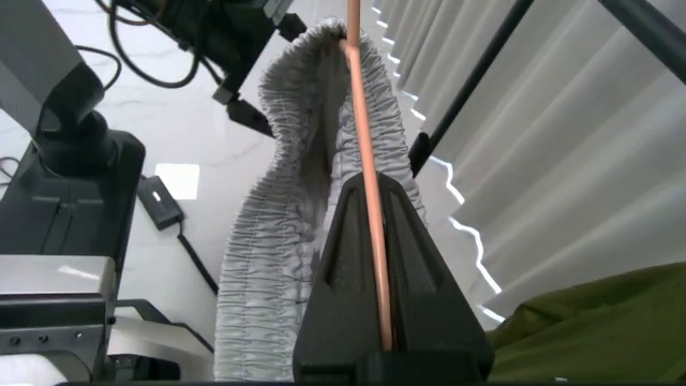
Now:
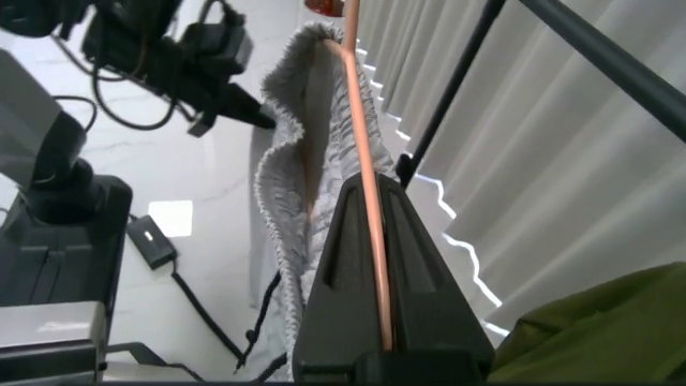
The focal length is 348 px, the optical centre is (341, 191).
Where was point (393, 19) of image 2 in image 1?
out of view
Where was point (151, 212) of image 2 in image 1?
[159, 173]
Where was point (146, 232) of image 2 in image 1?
[154, 192]
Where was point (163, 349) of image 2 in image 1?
[167, 307]
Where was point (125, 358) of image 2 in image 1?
[131, 314]
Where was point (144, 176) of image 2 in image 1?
[156, 136]
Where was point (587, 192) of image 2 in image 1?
[604, 187]
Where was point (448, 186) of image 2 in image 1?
[458, 169]
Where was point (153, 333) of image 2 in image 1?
[158, 292]
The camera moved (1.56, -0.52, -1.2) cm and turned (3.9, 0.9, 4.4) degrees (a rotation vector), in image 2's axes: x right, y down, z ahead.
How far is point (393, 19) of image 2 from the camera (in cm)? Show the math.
Same point in image 1: out of view, so can't triangulate
Depth ≈ 199.3 cm
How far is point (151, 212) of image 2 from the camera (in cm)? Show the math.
Same point in image 1: (159, 173)
Lens distortion: small
With the camera's turn undone = (159, 173) rotated by (-3.9, -0.9, -4.4) degrees = (152, 211)
Shift in x = 152 - 151 = 1 px, too small to triangulate
Depth ≈ 137.2 cm
